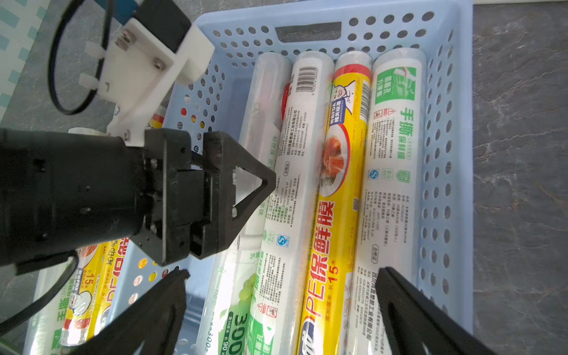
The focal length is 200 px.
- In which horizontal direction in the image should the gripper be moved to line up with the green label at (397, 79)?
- Right.
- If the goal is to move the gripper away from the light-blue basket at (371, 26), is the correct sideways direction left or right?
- Left.
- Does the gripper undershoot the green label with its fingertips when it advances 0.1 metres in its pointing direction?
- Yes.
